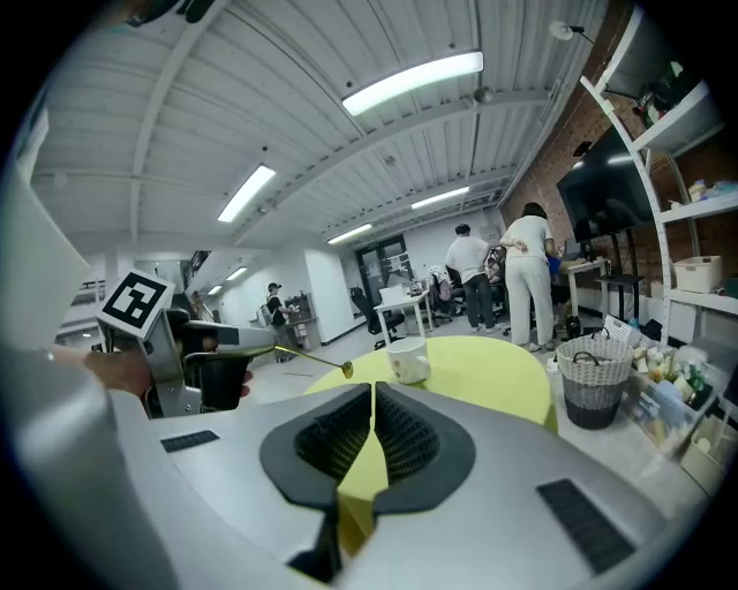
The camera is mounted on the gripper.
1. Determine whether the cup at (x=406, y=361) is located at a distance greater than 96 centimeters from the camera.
no
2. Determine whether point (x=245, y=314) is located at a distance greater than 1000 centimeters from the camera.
no
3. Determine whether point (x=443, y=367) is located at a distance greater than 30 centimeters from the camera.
yes
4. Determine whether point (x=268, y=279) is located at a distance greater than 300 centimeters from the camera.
yes
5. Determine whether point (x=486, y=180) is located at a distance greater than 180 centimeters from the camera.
yes
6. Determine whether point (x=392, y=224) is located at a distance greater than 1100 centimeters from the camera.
no
